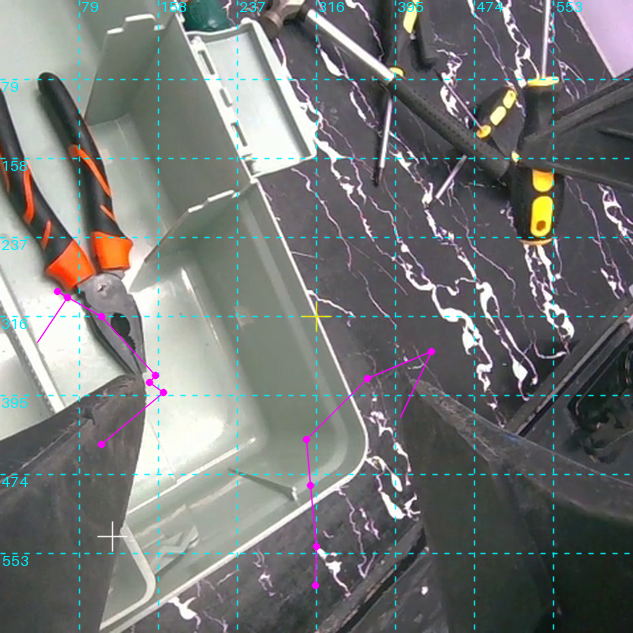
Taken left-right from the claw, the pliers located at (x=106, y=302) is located 4.1 in left.
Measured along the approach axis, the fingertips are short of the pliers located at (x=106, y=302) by 5.9 in.
